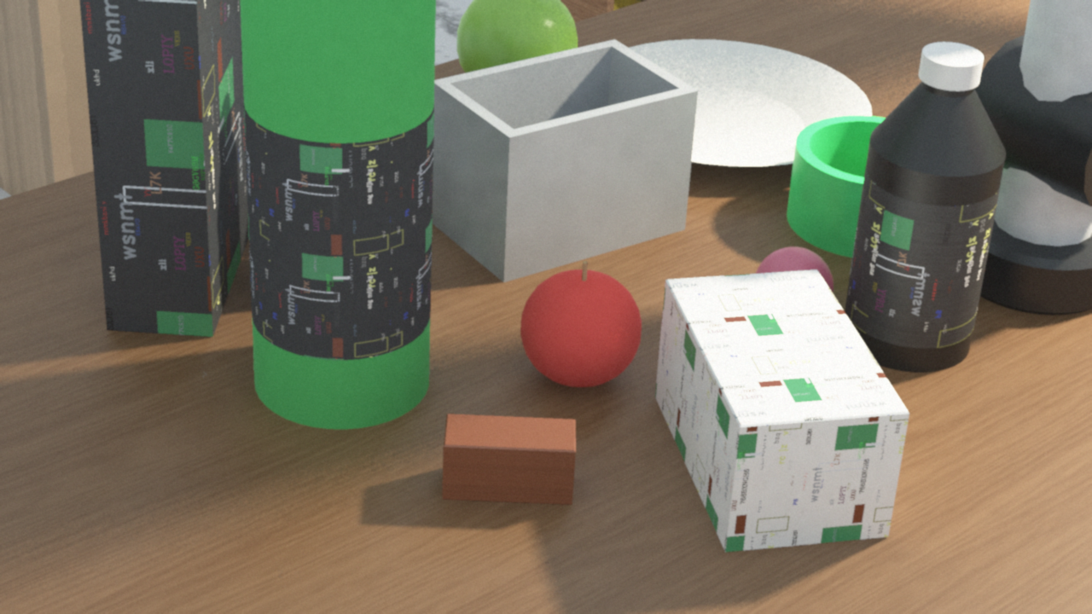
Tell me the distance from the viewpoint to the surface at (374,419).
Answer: 952 mm
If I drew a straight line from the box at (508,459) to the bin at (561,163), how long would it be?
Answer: 226 mm
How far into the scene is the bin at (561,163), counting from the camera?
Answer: 1061 mm
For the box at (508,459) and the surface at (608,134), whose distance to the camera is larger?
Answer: The surface at (608,134)
